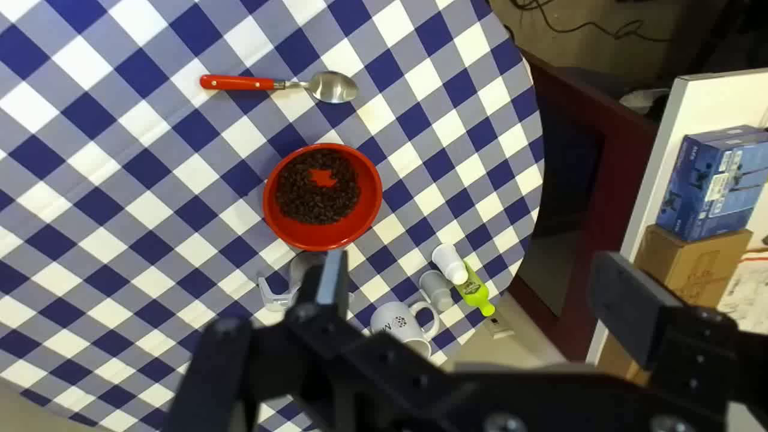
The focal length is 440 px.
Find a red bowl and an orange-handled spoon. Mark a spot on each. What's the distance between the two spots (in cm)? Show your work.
Red bowl: at (354, 224), depth ≈ 66.1 cm
Orange-handled spoon: at (281, 84), depth ≈ 55.4 cm
Gap in the image plane ≈ 19.6 cm
Depth gap = 66.1 - 55.4 = 10.7 cm
Distance = √(gap in the image plane² + depth gap²) = √(19.6² + 10.7²) = 22.3 cm
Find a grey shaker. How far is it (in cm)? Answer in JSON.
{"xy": [437, 288], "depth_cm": 74.6}
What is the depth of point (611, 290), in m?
0.144
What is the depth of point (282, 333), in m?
0.112
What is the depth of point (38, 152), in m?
0.520
